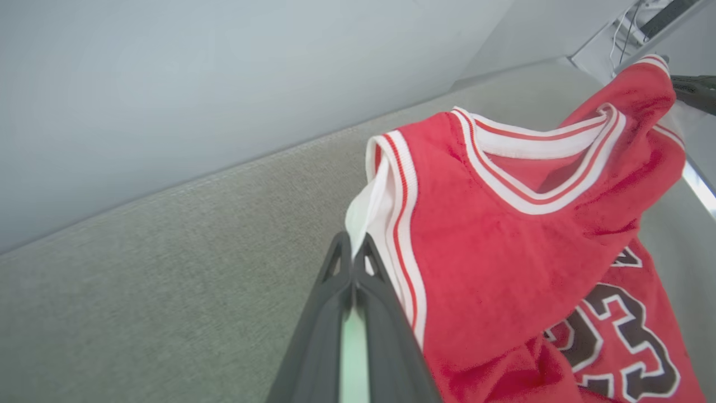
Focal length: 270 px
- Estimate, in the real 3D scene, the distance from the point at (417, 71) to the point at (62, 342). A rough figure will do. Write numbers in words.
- Fifty-three centimetres
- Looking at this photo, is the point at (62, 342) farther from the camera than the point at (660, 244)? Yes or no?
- No
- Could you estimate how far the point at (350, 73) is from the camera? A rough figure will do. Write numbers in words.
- Thirty-eight centimetres
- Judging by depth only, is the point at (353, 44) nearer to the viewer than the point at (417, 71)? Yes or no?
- Yes
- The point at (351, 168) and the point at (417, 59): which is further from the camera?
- The point at (417, 59)
